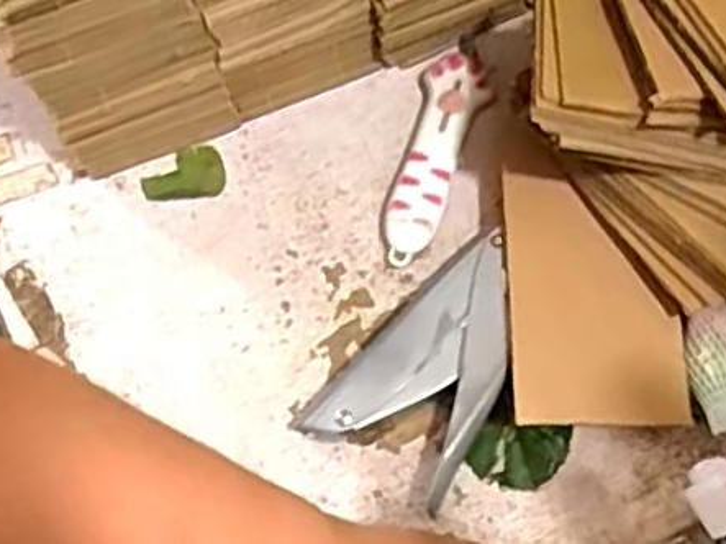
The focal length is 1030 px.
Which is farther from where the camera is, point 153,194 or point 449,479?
point 153,194

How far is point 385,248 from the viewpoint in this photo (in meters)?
0.511

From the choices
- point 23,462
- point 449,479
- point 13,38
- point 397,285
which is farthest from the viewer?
point 397,285

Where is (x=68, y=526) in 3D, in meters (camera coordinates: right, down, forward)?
(-0.086, 0.074, 0.304)

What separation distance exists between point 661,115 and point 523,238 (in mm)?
93

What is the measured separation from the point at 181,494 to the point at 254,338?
173 mm

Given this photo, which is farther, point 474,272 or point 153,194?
point 153,194

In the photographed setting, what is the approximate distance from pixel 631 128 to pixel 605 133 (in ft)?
0.036

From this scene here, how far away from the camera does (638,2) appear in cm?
43.4

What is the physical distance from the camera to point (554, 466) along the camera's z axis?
0.475 metres

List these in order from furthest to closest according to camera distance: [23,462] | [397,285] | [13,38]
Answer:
[397,285], [13,38], [23,462]

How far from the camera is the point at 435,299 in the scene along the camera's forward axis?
0.483 m

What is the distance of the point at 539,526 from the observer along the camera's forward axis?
1.535 ft

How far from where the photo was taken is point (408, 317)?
0.481m

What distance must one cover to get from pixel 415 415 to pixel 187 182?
170 mm

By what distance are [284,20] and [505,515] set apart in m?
0.252

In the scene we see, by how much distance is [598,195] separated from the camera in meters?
0.470

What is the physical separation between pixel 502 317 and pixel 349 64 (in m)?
0.162

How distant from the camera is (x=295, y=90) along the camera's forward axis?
1.773 feet

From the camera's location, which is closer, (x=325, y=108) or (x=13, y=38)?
(x=13, y=38)

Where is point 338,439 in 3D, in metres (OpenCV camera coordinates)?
(-0.011, 0.079, 0.483)

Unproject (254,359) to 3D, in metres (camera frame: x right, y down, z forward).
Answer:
(-0.052, 0.043, 0.503)

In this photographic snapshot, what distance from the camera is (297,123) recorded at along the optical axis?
1.795 feet
